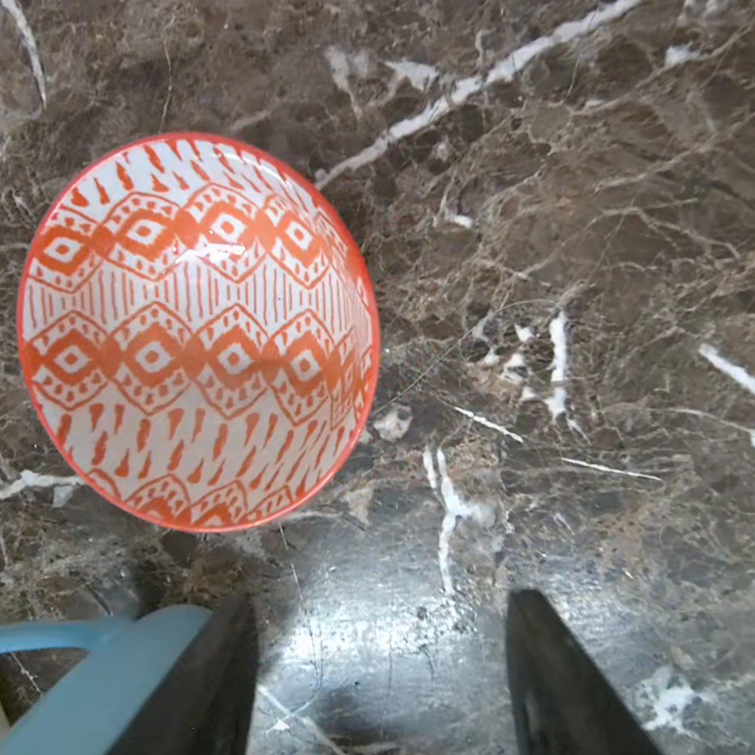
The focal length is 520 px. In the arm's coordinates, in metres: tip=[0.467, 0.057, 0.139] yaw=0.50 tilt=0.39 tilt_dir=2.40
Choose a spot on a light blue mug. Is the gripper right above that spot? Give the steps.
Light blue mug: pixel (56, 743)
Spot straight below the gripper: (415, 424)
Gap right in the image ≈ -0.106 m
Gap up in the image ≈ -0.078 m
Image right, in the arm's axes = (cos(yaw), sin(yaw)) = (cos(0.50), sin(0.50)) = (0.878, 0.479)
Image up, in the arm's axes = (-sin(yaw), cos(yaw)) = (-0.479, 0.878)
Move = gap right × image right + gap up × image up = -0.106 × (0.878, 0.479) + (-0.078) × (-0.479, 0.878) = (-0.056, -0.119) m
New position = tip + move = (0.467, 0.057) + (-0.056, -0.119) = (0.411, -0.062) m
Length of the move = √((-0.056)² + (-0.119)²) = 0.132 m
Lined up (within 0.02 m)? 0.132 ≥ 0.02, so no
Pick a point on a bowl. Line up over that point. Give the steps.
Bowl: pixel (195, 293)
Spot straight below the gripper: (415, 424)
Gap right in the image ≈ -0.089 m
Gap up in the image ≈ 0.051 m
Image right, in the arm's axes = (cos(yaw), sin(yaw)) = (cos(0.50), sin(0.50)) = (0.878, 0.479)
Image up, in the arm's axes = (-sin(yaw), cos(yaw)) = (-0.479, 0.878)
Move = gap right × image right + gap up × image up = -0.089 × (0.878, 0.479) + 0.051 × (-0.479, 0.878) = (-0.103, 0.002) m
New position = tip + move = (0.467, 0.057) + (-0.103, 0.002) = (0.364, 0.059) m
Length of the move = √((-0.103)² + 0.002²) = 0.103 m
Lined up before the move (within 0.02 m)? 0.103 ≥ 0.02, so no
